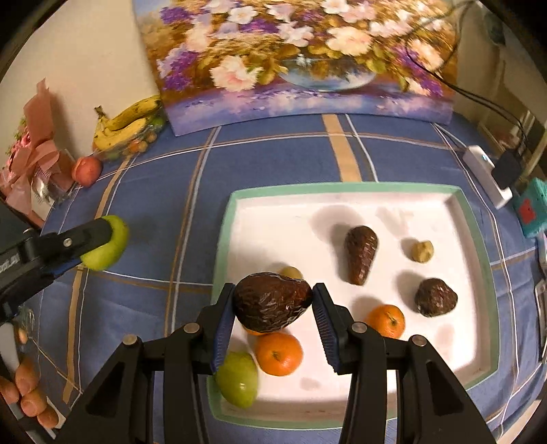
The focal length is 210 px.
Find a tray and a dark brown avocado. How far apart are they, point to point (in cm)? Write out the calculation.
Tray: at (342, 189), depth ~ 21.6 cm
Dark brown avocado: at (271, 301), depth ~ 9.6 cm
Offset across the image ~ 11.1 cm
Depth offset = 21.6 - 9.6 = 12.0 cm
Total distance = sqrt(offset across the image**2 + depth offset**2) = sqrt(11.1**2 + 12.0**2) = 16.3 cm
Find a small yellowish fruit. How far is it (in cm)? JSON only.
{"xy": [423, 252], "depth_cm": 16.8}
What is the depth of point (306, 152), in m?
0.275
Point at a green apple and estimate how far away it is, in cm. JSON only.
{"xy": [237, 379], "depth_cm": 13.3}
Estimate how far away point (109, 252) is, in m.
0.119
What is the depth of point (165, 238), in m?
0.247
